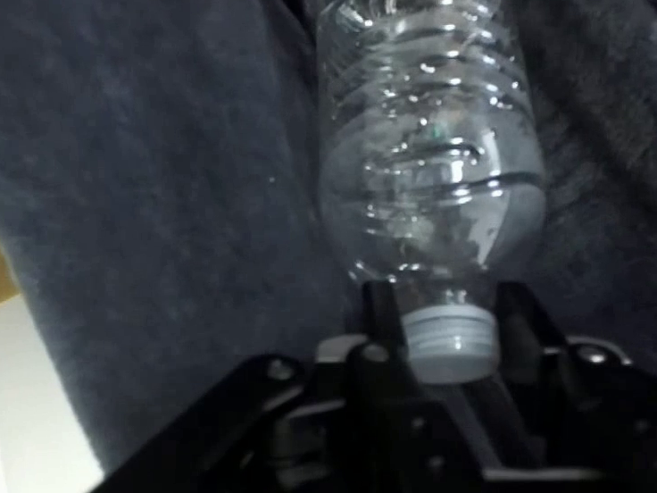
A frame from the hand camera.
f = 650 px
distance camera to the spot at 442,358:
154 mm
distance camera to the spot at 619,453:
91 mm
distance camera to the spot at 359,271:
173 mm
distance camera to the spot at 525,239:
166 mm
distance camera to the spot at 14,432:
1439 mm
distance camera to the spot at 579,396:
109 mm
range to the spot at 370,223:
167 mm
